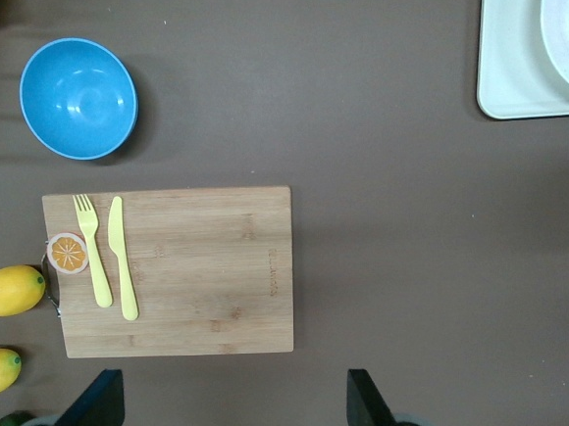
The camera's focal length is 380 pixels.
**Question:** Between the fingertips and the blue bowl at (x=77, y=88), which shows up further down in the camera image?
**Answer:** the fingertips

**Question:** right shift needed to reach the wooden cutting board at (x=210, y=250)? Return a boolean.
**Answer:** false

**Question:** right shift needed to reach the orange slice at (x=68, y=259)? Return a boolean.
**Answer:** false

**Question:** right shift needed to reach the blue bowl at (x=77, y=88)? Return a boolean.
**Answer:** false

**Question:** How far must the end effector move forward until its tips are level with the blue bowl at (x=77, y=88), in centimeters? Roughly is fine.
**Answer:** 32

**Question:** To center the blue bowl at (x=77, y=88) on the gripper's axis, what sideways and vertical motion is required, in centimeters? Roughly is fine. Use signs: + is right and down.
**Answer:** [-22, -22]

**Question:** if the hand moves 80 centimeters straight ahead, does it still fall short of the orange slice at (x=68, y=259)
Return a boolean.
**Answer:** false

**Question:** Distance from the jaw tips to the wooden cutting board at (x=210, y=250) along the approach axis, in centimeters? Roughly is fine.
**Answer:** 35

